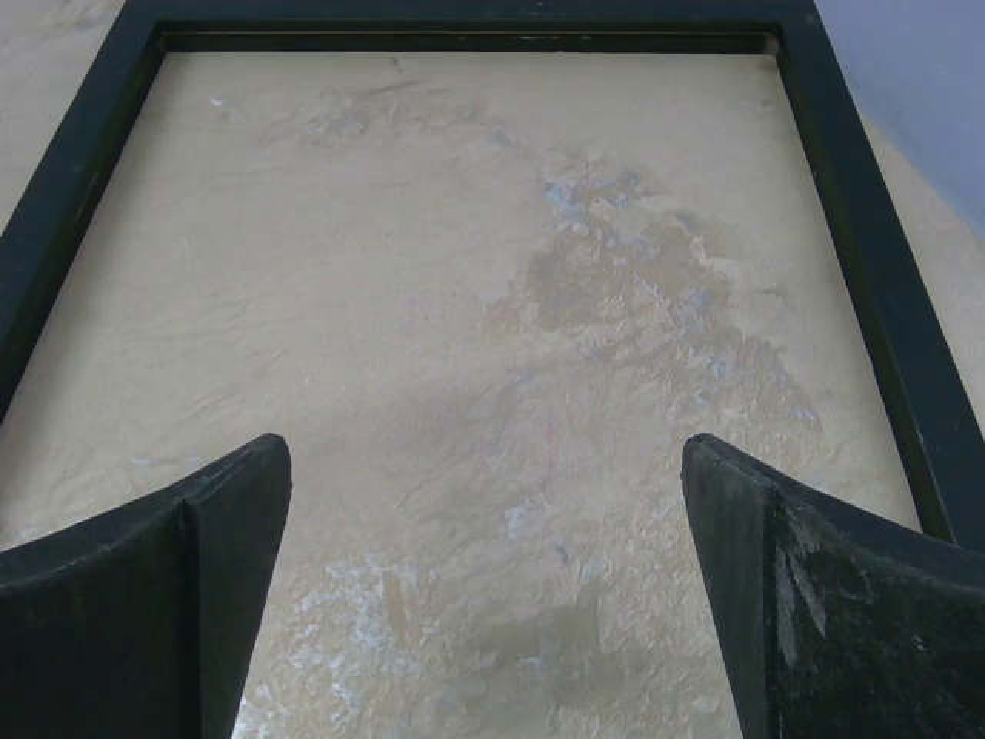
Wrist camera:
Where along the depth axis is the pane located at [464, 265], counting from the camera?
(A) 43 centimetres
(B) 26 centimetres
(B) 26 centimetres
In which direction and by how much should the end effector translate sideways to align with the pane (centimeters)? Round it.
1 centimetre left.
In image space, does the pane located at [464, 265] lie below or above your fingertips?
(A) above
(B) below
(A) above
